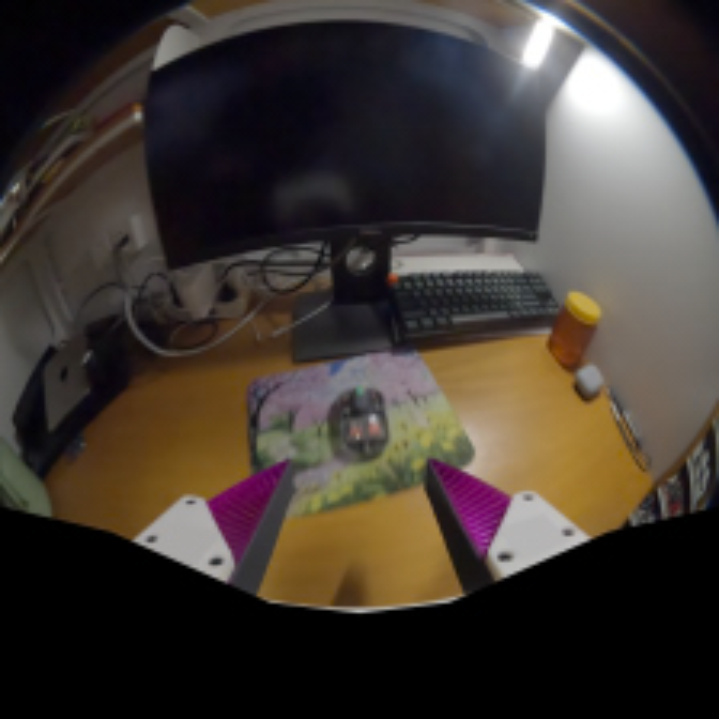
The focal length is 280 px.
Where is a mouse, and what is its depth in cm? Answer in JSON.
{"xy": [361, 422], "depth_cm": 31.6}
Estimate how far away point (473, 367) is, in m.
0.417
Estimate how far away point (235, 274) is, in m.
0.514
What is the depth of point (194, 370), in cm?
41.9
